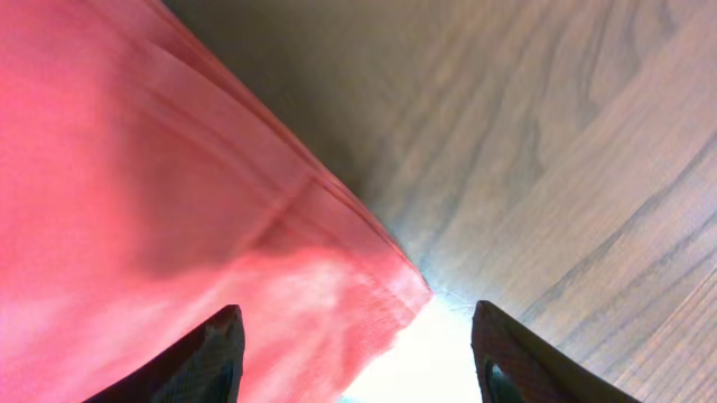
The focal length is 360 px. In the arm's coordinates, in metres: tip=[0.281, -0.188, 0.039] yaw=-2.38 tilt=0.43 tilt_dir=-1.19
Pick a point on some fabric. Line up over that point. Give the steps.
Fabric: at (177, 216)
Spot straight below the gripper: (335, 287)
Gap right in the picture: about -0.057 m
Gap up in the picture: about 0.028 m
Picture right, in the arm's axes = (cos(yaw), sin(yaw)) = (cos(-2.38), sin(-2.38)) = (-0.724, -0.690)
Picture up, in the arm's axes = (-sin(yaw), cos(yaw)) = (0.690, -0.724)
Move = gap right * picture right + gap up * picture up = -0.057 * (-0.724, -0.690) + 0.028 * (0.690, -0.724) = (0.061, 0.019) m
Goal = tip + move = (0.281, -0.188) + (0.061, 0.019) = (0.342, -0.169) m
Length of the move = sqrt(0.061^2 + 0.019^2) = 0.064 m
Lined up to begin with (within 0.02 m)? 0.064 >= 0.02, so no
